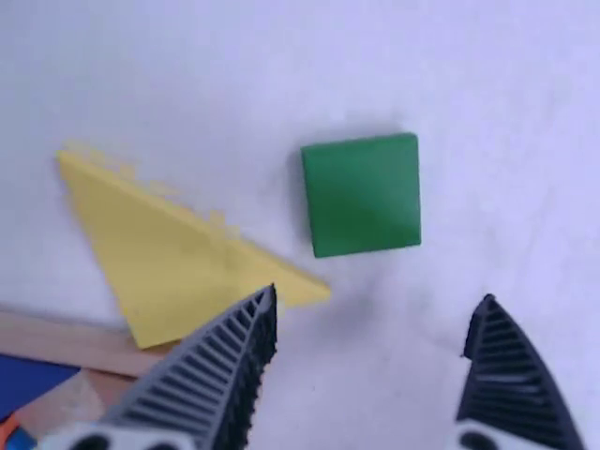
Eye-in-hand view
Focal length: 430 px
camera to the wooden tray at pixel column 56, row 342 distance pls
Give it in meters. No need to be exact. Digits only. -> 0.14
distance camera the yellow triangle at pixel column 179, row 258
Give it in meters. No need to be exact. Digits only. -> 0.14
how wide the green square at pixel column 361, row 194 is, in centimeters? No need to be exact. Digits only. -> 3
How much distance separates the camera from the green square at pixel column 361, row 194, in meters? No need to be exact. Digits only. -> 0.13
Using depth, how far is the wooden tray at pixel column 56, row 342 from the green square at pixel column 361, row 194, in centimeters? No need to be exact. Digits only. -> 11
